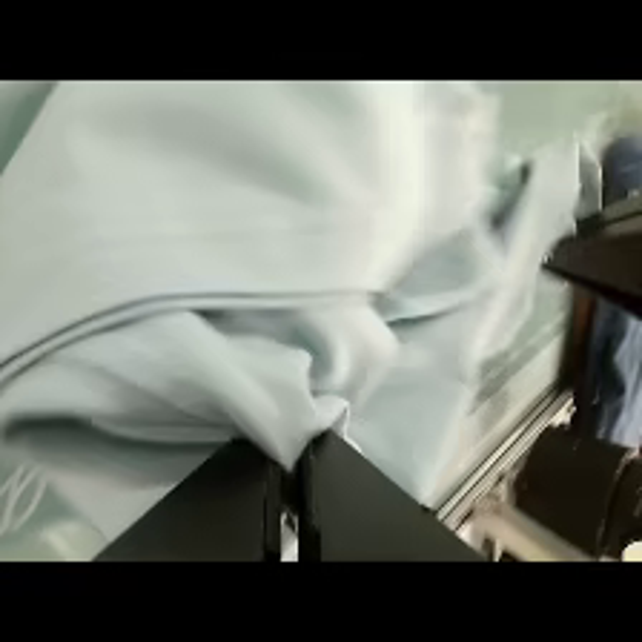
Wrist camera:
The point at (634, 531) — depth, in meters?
0.508

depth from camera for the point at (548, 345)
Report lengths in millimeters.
630

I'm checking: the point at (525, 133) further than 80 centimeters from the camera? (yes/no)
no

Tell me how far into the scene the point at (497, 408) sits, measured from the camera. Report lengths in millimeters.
562

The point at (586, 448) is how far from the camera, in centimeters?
58.1

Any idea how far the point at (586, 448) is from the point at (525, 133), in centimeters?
27.9

